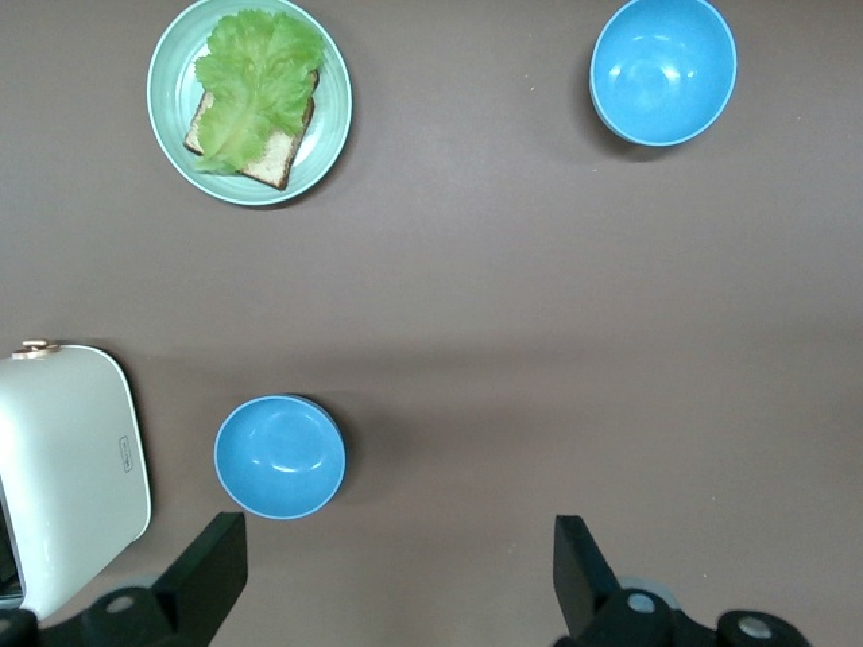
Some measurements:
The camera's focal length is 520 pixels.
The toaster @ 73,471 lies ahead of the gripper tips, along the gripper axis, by 11.8 inches.
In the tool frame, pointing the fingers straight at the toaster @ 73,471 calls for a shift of 12.6 inches to the left and 3.7 inches down.
